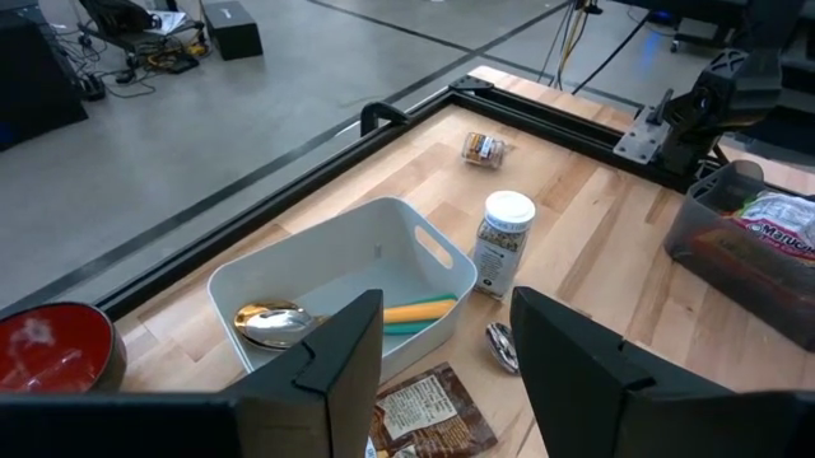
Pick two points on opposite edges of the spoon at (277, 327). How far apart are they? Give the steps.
True span: about 4.5 cm
Edges: (269, 349), (287, 301)
Span in the image = sqrt((287 - 269)^2 + (349 - 301)^2) = 51 px
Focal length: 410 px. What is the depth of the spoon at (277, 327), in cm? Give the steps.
Distance from the camera = focal length * true span / span in the image = 410 * 4.5 / 51 = 36.2 cm
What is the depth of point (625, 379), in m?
0.061
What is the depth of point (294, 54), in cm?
294.7
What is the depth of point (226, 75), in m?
2.653
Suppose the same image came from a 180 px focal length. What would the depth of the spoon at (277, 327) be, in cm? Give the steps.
Distance from the camera = focal length * true span / span in the image = 180 * 4.5 / 51 = 15.9 cm
